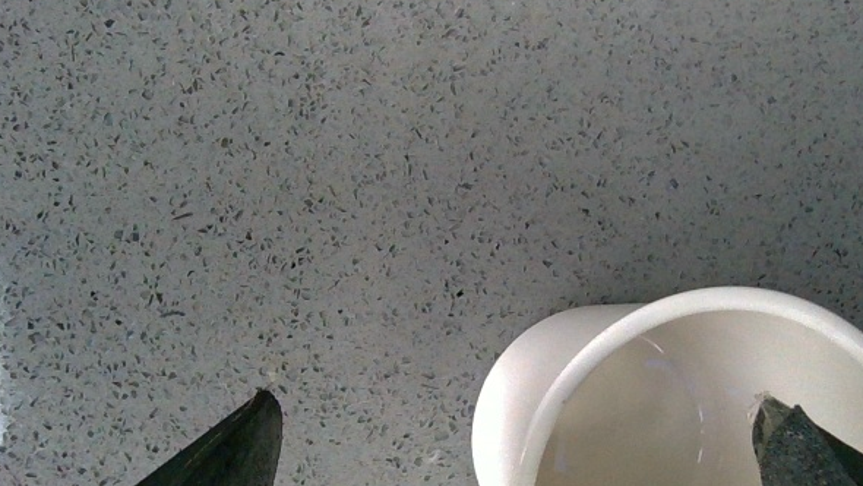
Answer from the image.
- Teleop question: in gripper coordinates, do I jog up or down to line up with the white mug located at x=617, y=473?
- down
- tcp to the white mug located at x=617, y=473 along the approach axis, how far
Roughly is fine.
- ~0.06 metres
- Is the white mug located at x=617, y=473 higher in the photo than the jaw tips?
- no
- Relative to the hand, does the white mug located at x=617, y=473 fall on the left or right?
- right
